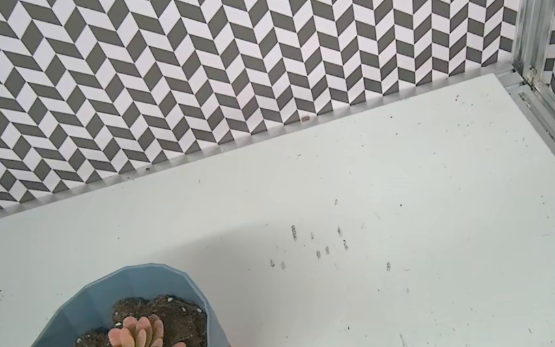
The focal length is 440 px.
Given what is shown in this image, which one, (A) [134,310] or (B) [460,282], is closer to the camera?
(A) [134,310]

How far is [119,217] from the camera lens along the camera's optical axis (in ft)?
1.861

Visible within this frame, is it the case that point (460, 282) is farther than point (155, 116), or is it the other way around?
point (155, 116)

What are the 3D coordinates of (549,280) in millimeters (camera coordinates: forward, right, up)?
(380, 250, -91)

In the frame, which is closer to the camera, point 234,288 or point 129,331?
point 129,331

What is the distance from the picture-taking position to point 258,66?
1.869ft

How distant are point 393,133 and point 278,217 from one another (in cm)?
18.0

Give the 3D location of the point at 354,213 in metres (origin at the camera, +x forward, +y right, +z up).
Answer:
(0.482, 0.089, -0.042)

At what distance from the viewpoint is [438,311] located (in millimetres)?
387

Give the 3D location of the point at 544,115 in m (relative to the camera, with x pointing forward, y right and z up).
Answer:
(0.530, 0.338, 0.068)

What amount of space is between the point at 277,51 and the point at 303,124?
0.365 feet

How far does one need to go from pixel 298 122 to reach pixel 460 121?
22.0 centimetres

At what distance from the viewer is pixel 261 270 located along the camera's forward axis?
1.515 feet

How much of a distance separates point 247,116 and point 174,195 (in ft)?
0.465

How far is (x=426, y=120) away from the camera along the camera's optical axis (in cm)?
55.2

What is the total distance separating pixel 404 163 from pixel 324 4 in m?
0.203

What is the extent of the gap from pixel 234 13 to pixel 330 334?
0.352 metres

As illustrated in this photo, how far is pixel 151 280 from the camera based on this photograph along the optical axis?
0.340 meters

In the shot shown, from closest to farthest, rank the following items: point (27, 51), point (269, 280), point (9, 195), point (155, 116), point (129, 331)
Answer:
point (129, 331)
point (269, 280)
point (27, 51)
point (155, 116)
point (9, 195)

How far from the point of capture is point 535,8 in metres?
0.543

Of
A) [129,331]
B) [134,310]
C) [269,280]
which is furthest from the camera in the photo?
[269,280]

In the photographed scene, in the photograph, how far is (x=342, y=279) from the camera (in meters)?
0.432

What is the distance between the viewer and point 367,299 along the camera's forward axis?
41.1cm
